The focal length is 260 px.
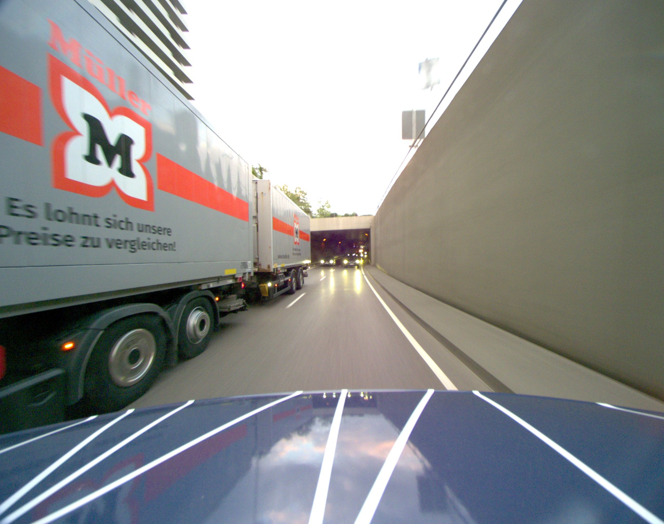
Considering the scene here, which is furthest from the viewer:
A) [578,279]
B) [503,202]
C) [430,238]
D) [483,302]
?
[430,238]

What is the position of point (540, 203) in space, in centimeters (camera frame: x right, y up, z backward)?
(279, 78, -325)

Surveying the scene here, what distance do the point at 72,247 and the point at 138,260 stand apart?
2.23 ft

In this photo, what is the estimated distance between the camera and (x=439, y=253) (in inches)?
274

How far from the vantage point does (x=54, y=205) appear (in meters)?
2.20

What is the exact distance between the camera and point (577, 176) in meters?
2.74

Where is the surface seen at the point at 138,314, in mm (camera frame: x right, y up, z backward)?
(-2820, -778, -3929)

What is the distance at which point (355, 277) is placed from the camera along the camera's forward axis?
20.5m

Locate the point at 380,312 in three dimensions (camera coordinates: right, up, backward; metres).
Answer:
(1.56, -1.57, -7.92)

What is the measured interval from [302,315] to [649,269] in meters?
6.77

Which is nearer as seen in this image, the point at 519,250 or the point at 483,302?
the point at 519,250

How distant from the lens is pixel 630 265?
2.16 meters

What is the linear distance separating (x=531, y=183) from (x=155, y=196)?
197 inches

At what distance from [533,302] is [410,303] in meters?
5.03

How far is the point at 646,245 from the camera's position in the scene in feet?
6.68

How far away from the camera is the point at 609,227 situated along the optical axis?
2355 millimetres

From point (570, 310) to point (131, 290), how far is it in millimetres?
4907

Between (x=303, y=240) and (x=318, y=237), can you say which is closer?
(x=303, y=240)

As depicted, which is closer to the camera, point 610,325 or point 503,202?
point 610,325

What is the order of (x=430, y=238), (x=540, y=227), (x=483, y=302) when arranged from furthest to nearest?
(x=430, y=238) > (x=483, y=302) > (x=540, y=227)

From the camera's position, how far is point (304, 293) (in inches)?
475

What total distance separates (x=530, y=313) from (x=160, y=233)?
5.01m

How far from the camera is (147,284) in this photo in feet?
10.2
